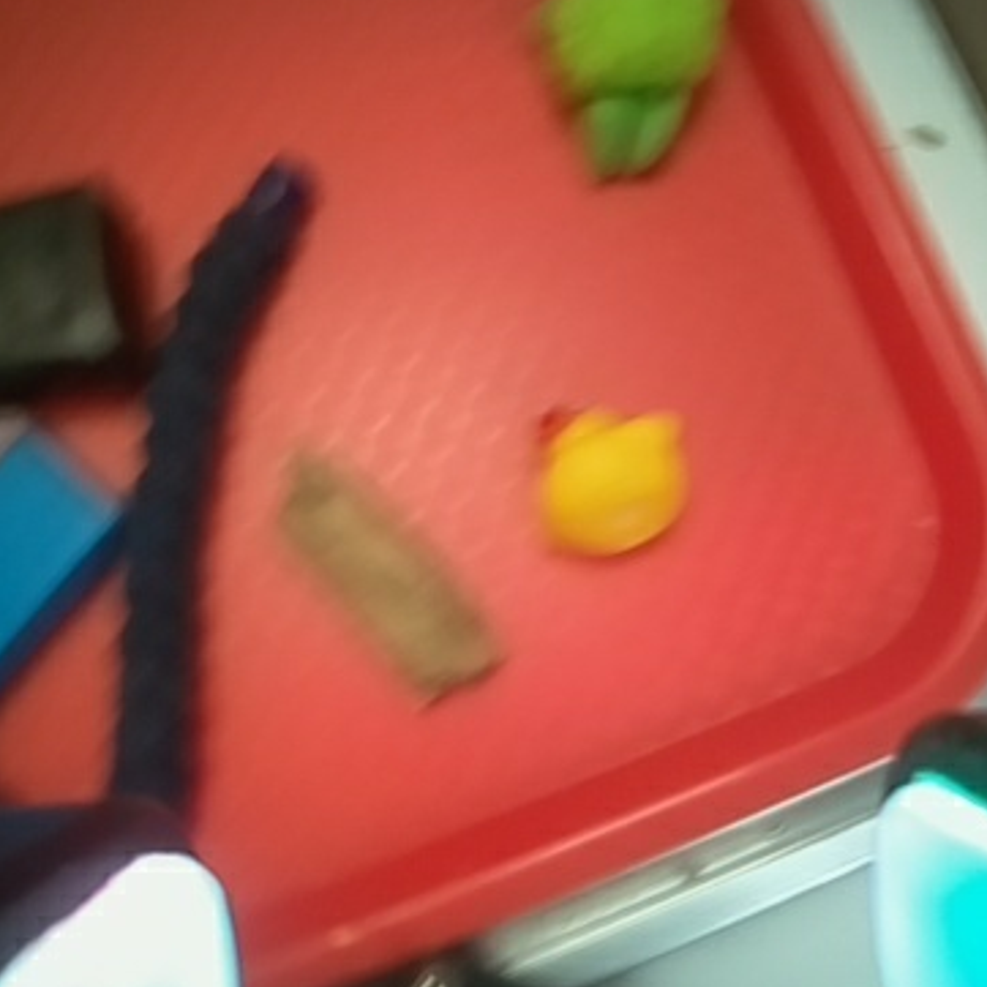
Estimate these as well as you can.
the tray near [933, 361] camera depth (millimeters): 220
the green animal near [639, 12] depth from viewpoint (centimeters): 21.6
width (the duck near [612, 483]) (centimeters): 3.6
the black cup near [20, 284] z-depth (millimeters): 195
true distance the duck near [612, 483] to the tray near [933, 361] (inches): 3.4
